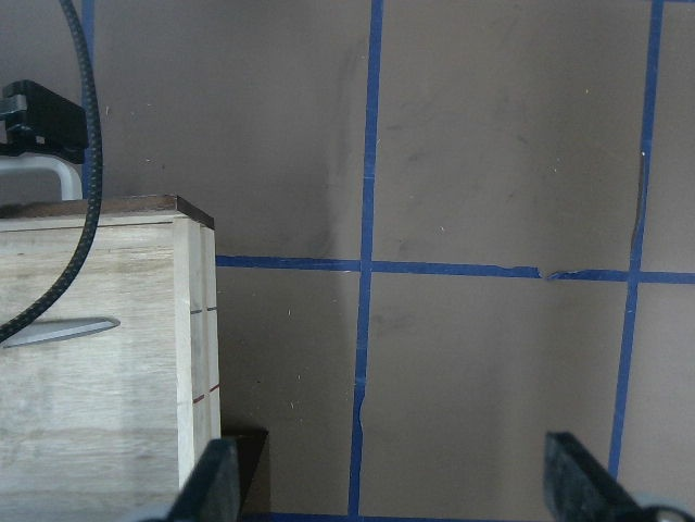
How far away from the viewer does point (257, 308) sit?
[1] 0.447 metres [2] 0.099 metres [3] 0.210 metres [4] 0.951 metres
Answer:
[1] 0.447 metres
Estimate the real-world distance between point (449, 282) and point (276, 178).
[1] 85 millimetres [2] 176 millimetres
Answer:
[2] 176 millimetres
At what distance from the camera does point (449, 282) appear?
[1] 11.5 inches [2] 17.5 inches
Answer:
[2] 17.5 inches
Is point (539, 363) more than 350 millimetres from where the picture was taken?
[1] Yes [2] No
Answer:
[1] Yes
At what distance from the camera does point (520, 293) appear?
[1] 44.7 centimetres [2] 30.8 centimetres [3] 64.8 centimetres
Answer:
[1] 44.7 centimetres
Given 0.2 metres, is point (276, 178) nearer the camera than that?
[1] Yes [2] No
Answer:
[2] No
